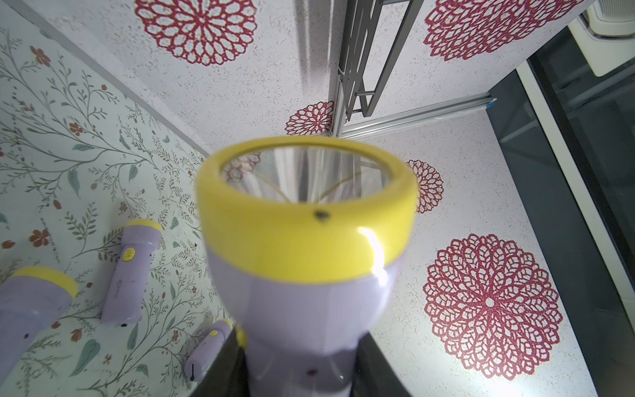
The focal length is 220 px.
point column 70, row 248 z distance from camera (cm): 24
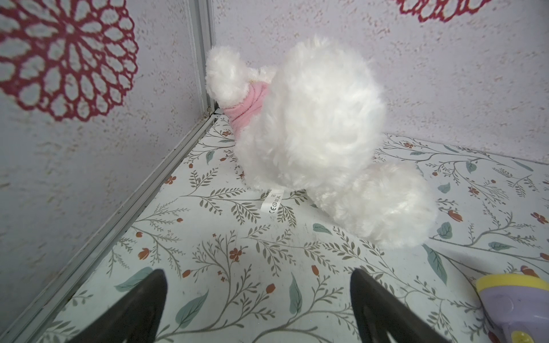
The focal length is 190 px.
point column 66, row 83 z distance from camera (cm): 20
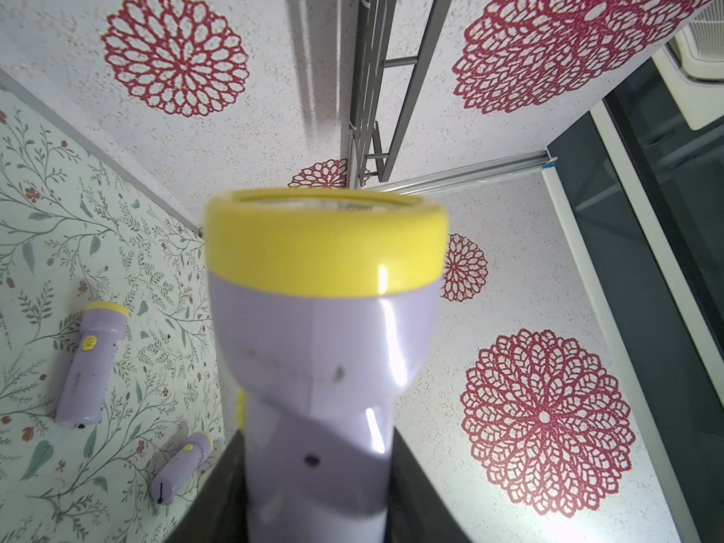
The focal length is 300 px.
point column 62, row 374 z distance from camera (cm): 27
